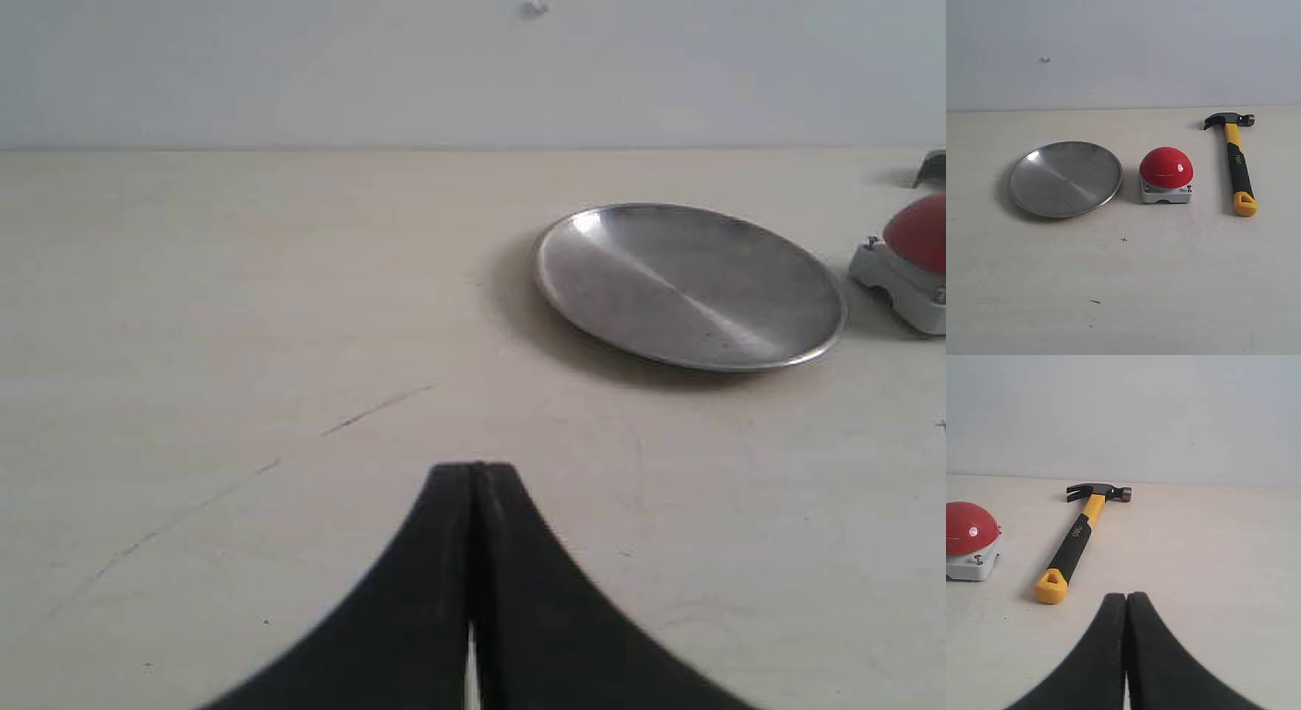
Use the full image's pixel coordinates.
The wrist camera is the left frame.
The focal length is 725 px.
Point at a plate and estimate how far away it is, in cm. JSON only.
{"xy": [688, 284], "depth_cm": 49.5}
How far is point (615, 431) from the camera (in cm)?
37.7
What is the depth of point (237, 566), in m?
0.30
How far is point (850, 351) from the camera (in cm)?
44.6
